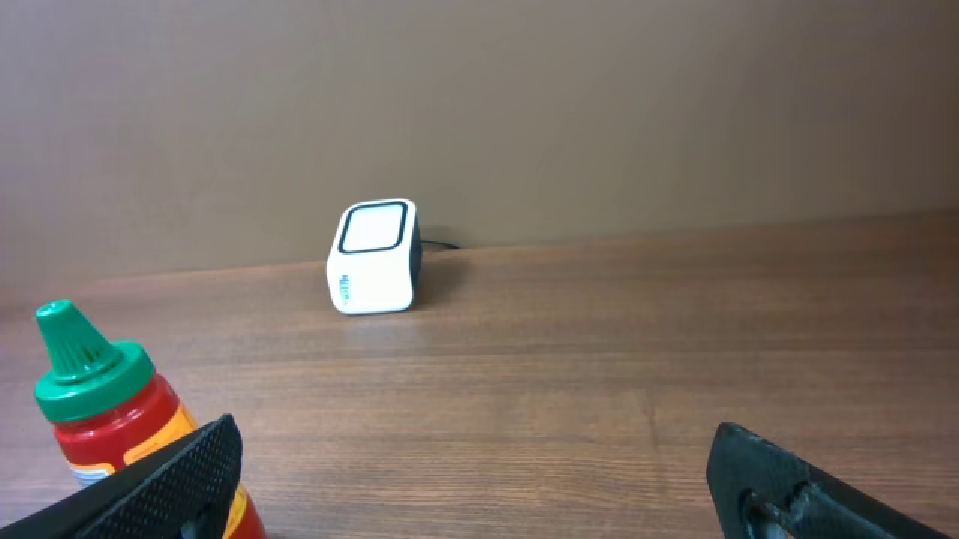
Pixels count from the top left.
### From the wrist camera, does the bottle show up left or right of the gripper?
left

### How far must the end effector move forward until its tips are level with the bottle? Measure in m. Digits only.
0.078

